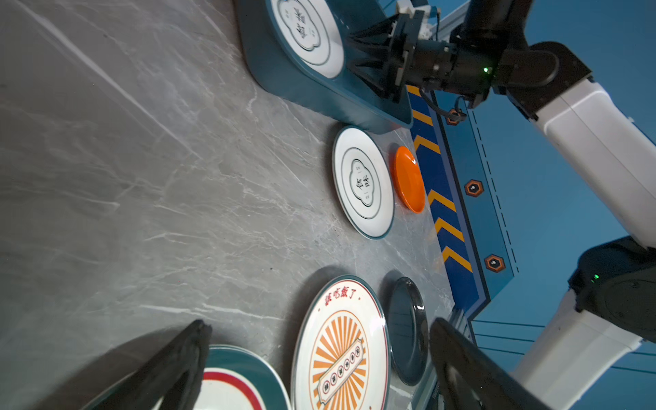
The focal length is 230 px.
- What is the distance between the camera and point column 358, row 325? Use centimeters.
- 31.0 centimeters
- Pick the nearer of point column 62, row 336 and the orange plate near column 408, row 180.
- point column 62, row 336
- Give me the range from the camera to point column 373, row 86. Use centimeters.
- 37.6 centimeters
- Which lies at the greater depth: point column 523, row 173 or point column 271, row 28?
- point column 523, row 173
- Which has the lower depth value, point column 286, row 51 or point column 83, row 292?
- point column 83, row 292
